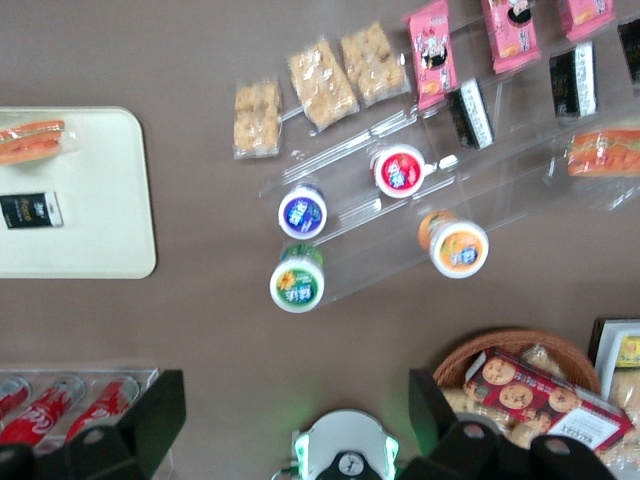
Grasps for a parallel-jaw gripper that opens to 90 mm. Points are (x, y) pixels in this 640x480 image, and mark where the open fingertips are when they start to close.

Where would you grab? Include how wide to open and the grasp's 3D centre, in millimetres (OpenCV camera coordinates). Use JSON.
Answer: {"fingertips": [[382, 200], [410, 138]], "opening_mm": 79, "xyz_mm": [84, -83, 454]}

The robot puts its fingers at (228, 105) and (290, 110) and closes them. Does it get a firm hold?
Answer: Yes

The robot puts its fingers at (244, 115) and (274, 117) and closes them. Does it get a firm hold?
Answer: No

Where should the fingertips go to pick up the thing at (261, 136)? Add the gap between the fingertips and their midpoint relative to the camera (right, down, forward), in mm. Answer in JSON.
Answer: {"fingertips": [[230, 118], [288, 119]], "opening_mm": 84, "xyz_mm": [-93, -175, 553]}

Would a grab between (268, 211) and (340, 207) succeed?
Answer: Yes

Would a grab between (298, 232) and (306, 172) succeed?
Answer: No

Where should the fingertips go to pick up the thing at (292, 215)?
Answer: [[276, 214], [332, 214]]

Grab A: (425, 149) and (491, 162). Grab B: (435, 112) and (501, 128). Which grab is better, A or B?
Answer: B

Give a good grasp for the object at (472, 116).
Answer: [[443, 125], [491, 103]]

